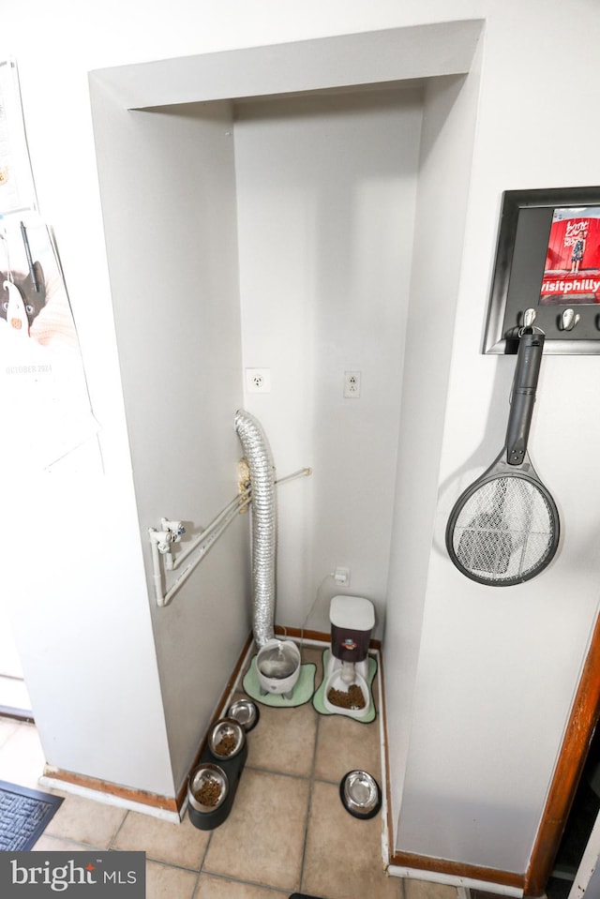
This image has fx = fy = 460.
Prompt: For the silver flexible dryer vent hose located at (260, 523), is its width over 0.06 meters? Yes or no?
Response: yes

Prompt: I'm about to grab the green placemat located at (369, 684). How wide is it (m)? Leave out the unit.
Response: 0.28

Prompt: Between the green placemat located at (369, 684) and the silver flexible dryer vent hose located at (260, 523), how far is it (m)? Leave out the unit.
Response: 0.89

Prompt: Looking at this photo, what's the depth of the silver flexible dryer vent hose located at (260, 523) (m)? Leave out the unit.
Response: 1.90

